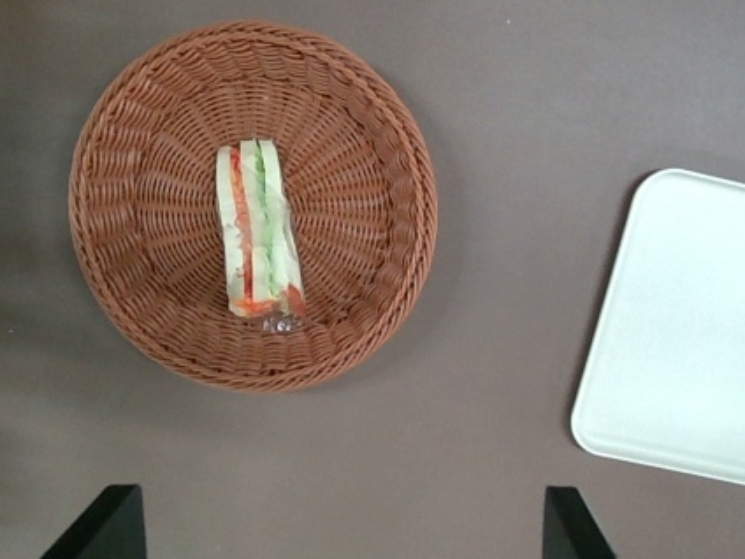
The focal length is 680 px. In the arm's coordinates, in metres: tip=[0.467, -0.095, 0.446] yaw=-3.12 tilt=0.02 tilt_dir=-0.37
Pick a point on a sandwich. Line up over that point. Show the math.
Sandwich: pixel (257, 227)
Going straight down, the gripper lands at: (390, 261)
Error right in the picture ≈ -0.097 m
Error up in the picture ≈ 0.035 m
Picture right, in the arm's axes = (cos(yaw), sin(yaw)) = (cos(-3.12), sin(-3.12)) = (-1.000, -0.022)
Picture up, in the arm's axes = (-sin(yaw), cos(yaw)) = (0.022, -1.000)
Move = error right * picture right + error up * picture up = -0.097 * (-1.000, -0.022) + 0.035 * (0.022, -1.000) = (0.098, -0.033) m
Target = tip + move = (0.467, -0.095) + (0.098, -0.033) = (0.565, -0.128) m
Distance to move = sqrt(0.098^2 + (-0.033)^2) = 0.103 m
Lined up already (within 0.02 m)? 0.103 >= 0.02, so no
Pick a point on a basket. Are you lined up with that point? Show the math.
Basket: pixel (359, 111)
Going straight down, the gripper lands at: (390, 261)
Error right in the picture ≈ -0.024 m
Error up in the picture ≈ 0.124 m
Picture right, in the arm's axes = (cos(yaw), sin(yaw)) = (cos(-3.12), sin(-3.12)) = (-1.000, -0.022)
Picture up, in the arm's axes = (-sin(yaw), cos(yaw)) = (0.022, -1.000)
Move = error right * picture right + error up * picture up = -0.024 * (-1.000, -0.022) + 0.124 * (0.022, -1.000) = (0.027, -0.123) m
Target = tip + move = (0.467, -0.095) + (0.027, -0.123) = (0.494, -0.218) m
Distance to move = sqrt(0.027^2 + (-0.123)^2) = 0.126 m
Lined up (within 0.02 m)? 0.126 >= 0.02, so no
